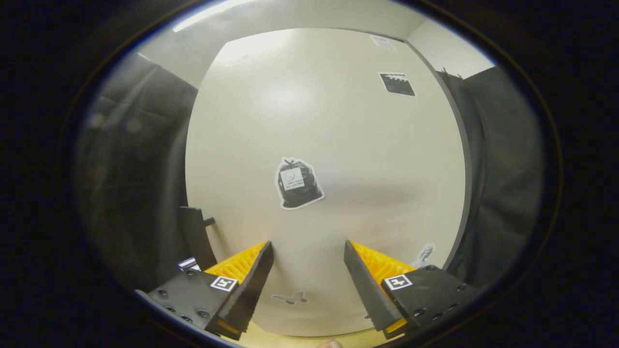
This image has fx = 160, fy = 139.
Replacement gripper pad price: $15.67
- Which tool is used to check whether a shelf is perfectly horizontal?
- A spirit level
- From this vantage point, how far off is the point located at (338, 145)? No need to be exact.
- 6in
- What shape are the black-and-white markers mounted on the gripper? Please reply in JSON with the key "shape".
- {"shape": "square"}
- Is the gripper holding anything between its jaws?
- No, it's empty.
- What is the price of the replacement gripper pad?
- $15.67
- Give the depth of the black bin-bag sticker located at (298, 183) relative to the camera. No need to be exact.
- 6in
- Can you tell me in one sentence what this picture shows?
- A fisheye view shows a two-fingered gripper with yellow and black jaws over a pale surface that has a few cut-out stickers on it.
